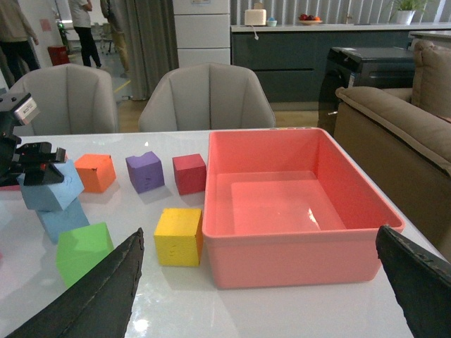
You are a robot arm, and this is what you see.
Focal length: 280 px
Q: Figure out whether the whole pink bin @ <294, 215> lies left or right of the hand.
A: Right.
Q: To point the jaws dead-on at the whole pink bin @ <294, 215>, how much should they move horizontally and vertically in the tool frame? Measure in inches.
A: 4.6 inches to the right, 10.0 inches down.
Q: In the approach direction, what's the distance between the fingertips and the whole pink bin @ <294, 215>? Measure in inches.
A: 12.9 inches.
